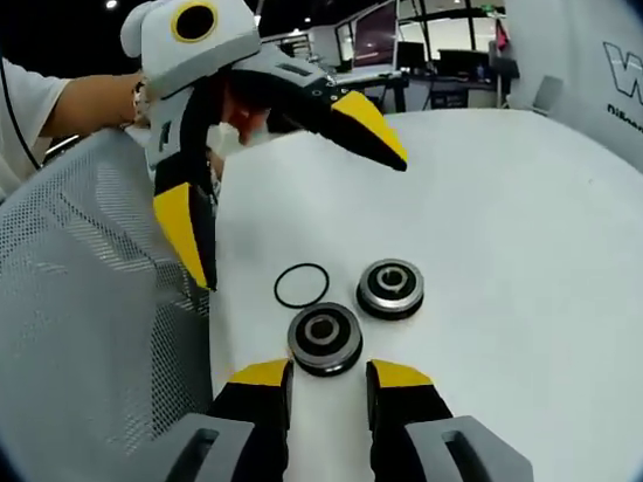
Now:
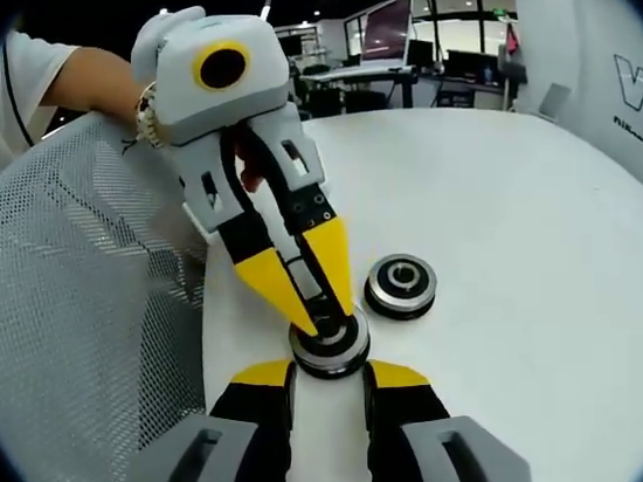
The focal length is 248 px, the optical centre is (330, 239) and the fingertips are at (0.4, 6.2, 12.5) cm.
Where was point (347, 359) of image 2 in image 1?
[341, 357]
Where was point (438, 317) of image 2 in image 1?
[428, 315]
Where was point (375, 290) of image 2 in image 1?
[366, 294]
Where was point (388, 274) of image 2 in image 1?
[377, 278]
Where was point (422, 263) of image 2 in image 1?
[410, 266]
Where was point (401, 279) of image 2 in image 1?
[390, 282]
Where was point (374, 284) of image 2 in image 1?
[365, 288]
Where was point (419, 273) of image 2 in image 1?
[406, 275]
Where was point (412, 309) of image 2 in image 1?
[401, 309]
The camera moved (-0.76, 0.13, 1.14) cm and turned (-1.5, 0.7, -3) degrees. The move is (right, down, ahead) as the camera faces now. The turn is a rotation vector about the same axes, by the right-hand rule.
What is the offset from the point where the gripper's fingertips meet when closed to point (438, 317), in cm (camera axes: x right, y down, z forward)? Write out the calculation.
In image 1: (428, 315)
Lens distortion: too large to triangulate
Depth ≈ 13.6 cm
Right of the camera ≈ 6.6 cm
Down from the camera ≈ 4.7 cm
Offset = (right, down, depth) − fingertips = (6.6, 4.7, 13.6) − (0.4, 6.2, 12.5) = (6.2, -1.5, 1.1) cm
Between the fingers? no
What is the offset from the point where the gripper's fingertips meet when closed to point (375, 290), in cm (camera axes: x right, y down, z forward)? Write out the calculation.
In image 1: (366, 294)
Lens distortion: small
Corrected for the turn = (366, 294) rotated by (1.5, -0.7, 3) degrees = (360, 289)
Shift in x = 360 − 375 = -15 px
Pixels from centre = 360 − 330 = 30 px
Depth = (focal length × move right − pixels from centre × move ahead) / shift = (248 × (-0.76) − 30 × 1.14) / (-15) = (-188.48 − 34.2) / (-15) = -222.68 / (-15) = 14.8 cm
Right of the camera = (x − centre x) × depth / focal length = (375 − 330) × 14.8 / 248 = 2.7 cm
Down from the camera = (y − centre y) × depth / focal length = (290 − 239) × 14.8 / 248 = 3.0 cm
Offset = (right, down, depth) − fingertips = (2.7, 3.0, 14.8) − (0.4, 6.2, 12.5) = (2.3, -3.2, 2.3) cm
Between the fingers? no
